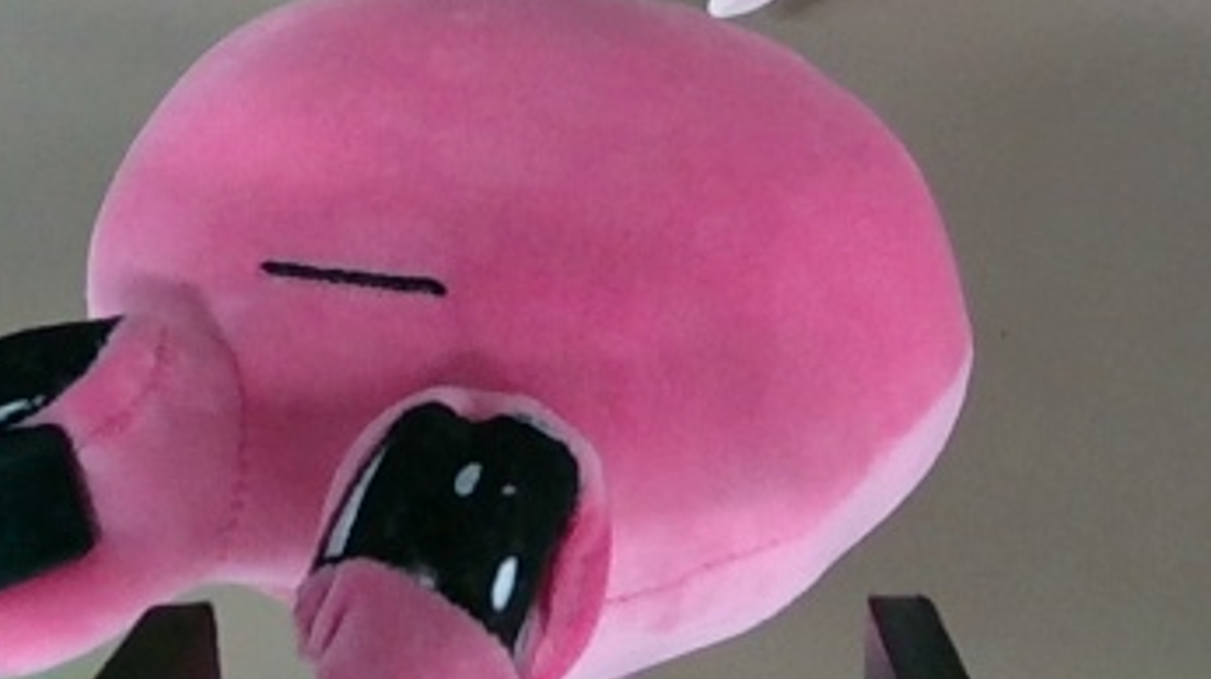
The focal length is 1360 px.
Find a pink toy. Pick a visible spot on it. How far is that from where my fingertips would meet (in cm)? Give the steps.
Where the fingertips would meet: pixel (542, 642), depth ≈ 16.4 cm
Pink toy: pixel (533, 337), depth ≈ 25.2 cm
Forward = object depth − fingertip depth = 25.2 − 16.4 = 8.8 cm
Right of the fingertips ≈ -0.7 cm
Down from the fingertips ≈ -2.5 cm
Distance = √(forward² + right² + down²) = √(8.8² + (-0.7)² + (-2.5)²) = 9.2 cm
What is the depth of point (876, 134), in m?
0.294
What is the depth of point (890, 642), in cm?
14.0
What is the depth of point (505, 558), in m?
0.220
